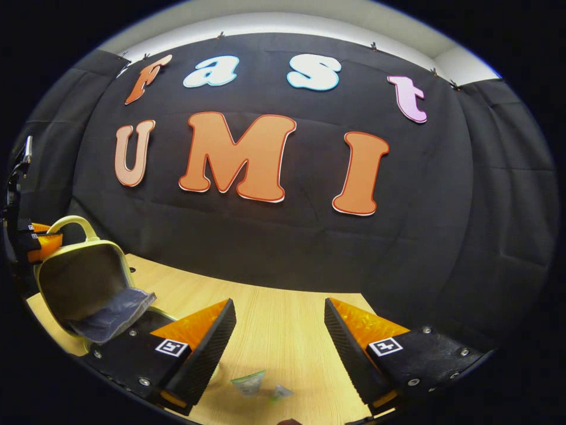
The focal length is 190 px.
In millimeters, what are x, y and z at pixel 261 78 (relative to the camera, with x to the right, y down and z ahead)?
(-71, -539, 506)

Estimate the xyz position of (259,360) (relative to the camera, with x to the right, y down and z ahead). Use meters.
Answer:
(-0.050, 0.381, 0.303)

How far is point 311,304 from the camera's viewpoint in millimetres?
578

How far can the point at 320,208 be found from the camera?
1.899 feet

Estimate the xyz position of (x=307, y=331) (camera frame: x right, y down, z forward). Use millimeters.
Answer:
(72, 378, 433)

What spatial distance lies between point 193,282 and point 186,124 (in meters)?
0.64

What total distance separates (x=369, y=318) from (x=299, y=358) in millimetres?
382

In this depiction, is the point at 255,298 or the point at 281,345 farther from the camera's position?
the point at 255,298

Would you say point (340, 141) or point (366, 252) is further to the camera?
point (366, 252)

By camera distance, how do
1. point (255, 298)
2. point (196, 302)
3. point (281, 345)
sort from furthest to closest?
point (255, 298) → point (196, 302) → point (281, 345)

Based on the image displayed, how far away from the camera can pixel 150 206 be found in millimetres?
594

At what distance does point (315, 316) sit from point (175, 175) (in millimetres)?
701

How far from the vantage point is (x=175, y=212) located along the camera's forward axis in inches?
23.37

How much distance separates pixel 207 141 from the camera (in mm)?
539

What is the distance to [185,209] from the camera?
0.59m

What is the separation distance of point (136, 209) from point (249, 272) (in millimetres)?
541

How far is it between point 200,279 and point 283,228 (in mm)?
390

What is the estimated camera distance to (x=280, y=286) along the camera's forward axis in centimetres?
64.7

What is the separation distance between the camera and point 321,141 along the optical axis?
1.771ft

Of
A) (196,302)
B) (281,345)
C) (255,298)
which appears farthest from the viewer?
(255,298)

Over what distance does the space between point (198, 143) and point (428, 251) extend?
0.98m

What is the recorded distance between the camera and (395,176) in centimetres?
55.8
